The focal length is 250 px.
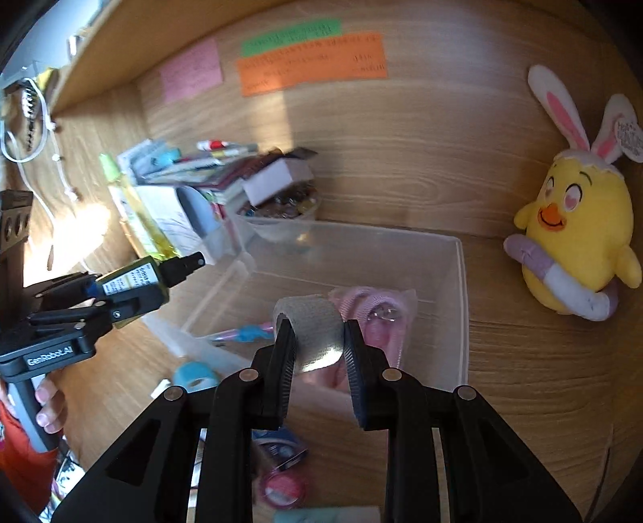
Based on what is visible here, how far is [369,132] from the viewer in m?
0.281

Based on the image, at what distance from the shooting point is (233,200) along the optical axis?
31.5cm

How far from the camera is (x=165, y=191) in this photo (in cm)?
25.3

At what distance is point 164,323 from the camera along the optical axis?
165 millimetres

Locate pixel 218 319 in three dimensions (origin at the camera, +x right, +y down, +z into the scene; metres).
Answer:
(-0.113, 0.059, 0.265)

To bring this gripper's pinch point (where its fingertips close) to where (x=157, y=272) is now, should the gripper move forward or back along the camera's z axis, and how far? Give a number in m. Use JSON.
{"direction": "forward", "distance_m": 0.025}

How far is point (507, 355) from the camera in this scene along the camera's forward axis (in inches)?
6.82

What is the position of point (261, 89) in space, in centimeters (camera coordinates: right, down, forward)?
(-7.8, -25.3, 28.2)

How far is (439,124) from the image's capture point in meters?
0.238

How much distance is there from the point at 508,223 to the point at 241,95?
1.430 feet

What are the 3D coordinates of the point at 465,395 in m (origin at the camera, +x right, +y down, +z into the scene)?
(0.048, 0.041, 0.062)

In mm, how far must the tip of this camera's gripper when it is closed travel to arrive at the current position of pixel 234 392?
67

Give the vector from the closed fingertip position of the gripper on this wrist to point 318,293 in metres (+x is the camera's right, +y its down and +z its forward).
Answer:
(0.002, -0.008, 0.144)

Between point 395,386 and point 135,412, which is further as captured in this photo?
point 135,412

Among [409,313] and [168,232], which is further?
[168,232]

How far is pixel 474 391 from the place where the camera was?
63mm

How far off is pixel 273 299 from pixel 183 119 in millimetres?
370

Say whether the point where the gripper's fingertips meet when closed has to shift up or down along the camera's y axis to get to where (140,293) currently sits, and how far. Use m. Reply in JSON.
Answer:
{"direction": "up", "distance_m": 0.019}

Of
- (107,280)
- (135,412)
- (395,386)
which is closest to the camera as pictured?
(395,386)

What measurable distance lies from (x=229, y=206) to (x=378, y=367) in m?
0.297

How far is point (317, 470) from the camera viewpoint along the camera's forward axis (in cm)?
13.9

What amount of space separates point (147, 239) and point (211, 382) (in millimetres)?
262

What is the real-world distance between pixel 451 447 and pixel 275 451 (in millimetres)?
138

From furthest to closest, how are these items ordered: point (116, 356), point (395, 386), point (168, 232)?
point (168, 232)
point (116, 356)
point (395, 386)

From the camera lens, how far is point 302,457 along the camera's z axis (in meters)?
0.139

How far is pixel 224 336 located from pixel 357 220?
0.253 meters

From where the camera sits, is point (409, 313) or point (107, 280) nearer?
point (107, 280)
